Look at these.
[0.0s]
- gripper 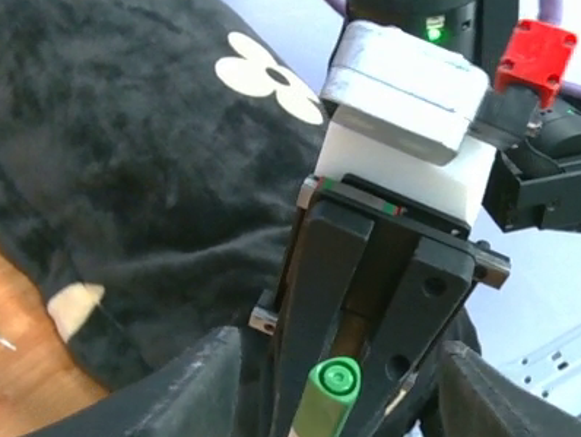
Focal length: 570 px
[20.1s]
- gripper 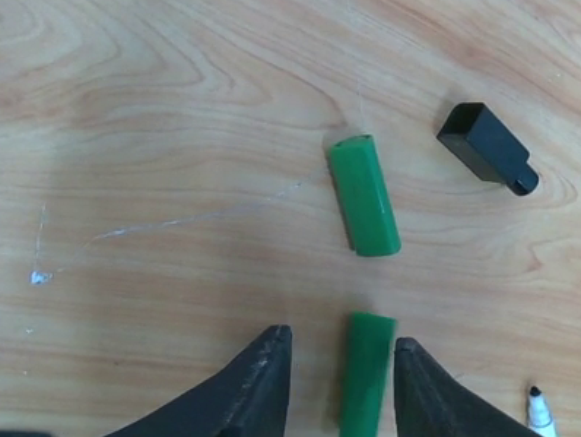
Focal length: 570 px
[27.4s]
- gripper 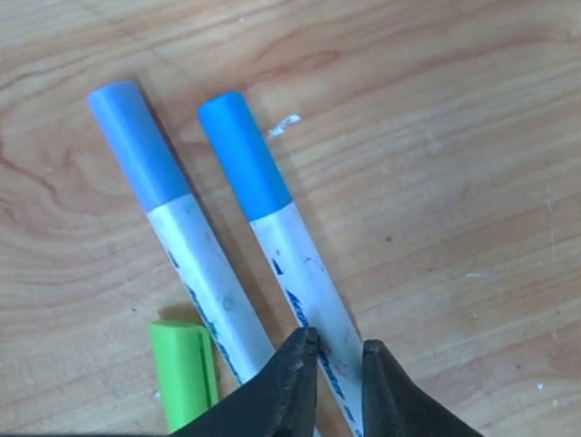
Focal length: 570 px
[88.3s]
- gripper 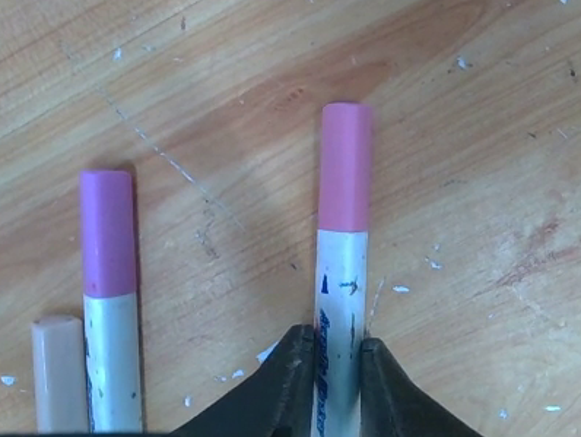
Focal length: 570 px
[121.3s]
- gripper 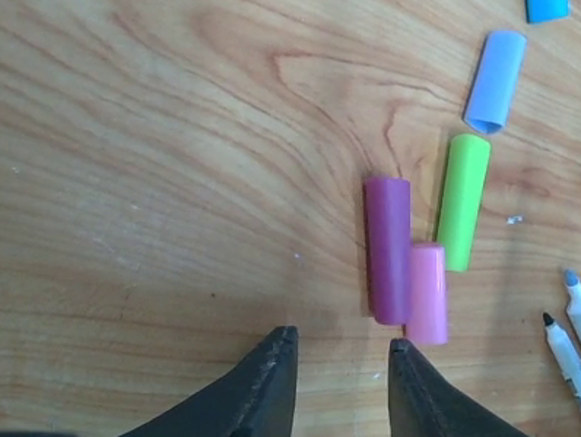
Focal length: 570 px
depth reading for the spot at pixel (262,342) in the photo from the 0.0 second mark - 34.8 cm
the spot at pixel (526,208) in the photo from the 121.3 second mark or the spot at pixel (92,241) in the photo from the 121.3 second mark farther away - The spot at pixel (526,208) in the photo from the 121.3 second mark
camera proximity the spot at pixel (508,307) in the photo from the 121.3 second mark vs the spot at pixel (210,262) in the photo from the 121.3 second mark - The spot at pixel (210,262) in the photo from the 121.3 second mark
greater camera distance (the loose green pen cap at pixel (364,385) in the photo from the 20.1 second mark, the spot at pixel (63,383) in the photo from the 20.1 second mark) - The loose green pen cap at pixel (364,385) in the photo from the 20.1 second mark
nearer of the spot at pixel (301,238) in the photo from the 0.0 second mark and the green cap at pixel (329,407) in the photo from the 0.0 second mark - The green cap at pixel (329,407) in the photo from the 0.0 second mark
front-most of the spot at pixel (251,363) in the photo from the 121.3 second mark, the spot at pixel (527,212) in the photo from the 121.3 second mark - The spot at pixel (251,363) in the photo from the 121.3 second mark
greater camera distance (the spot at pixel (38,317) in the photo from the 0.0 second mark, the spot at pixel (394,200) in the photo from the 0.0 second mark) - The spot at pixel (38,317) in the photo from the 0.0 second mark
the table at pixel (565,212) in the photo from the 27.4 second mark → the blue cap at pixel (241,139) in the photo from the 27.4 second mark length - 9.2 cm
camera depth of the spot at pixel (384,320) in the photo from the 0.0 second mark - 19.2 cm
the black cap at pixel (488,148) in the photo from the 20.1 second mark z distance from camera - 15.6 cm
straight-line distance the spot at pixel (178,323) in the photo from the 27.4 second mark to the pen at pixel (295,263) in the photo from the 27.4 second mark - 3.4 cm
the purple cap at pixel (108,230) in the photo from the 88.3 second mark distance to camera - 14.0 cm
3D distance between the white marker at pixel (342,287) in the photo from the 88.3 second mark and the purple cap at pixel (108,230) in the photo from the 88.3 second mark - 5.7 cm
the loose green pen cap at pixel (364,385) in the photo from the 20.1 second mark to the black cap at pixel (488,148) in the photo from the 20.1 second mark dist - 7.4 cm
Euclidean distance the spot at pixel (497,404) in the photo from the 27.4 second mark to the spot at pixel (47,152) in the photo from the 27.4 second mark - 14.1 cm
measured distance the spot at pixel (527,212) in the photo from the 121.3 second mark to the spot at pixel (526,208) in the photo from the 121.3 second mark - 0.2 cm
